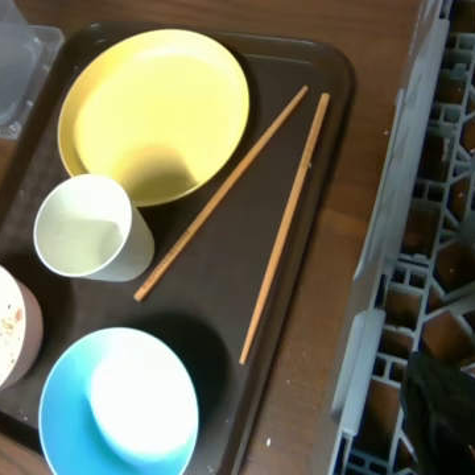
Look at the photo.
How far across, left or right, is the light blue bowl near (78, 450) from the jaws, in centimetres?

Left: 7.8 centimetres.

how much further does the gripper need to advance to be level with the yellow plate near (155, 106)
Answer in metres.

Roughly 0.356 metres.

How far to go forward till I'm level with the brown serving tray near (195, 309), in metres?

Roughly 0.220 metres.

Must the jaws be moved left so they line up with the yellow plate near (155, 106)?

Yes.

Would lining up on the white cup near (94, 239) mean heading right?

No.

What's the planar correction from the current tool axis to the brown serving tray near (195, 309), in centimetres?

Right: 1.0 centimetres; down: 12.8 centimetres.

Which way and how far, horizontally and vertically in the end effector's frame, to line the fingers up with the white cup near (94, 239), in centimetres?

Left: 7.2 centimetres; down: 7.5 centimetres.

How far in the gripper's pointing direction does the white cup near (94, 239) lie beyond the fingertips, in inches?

Roughly 9.5 inches.

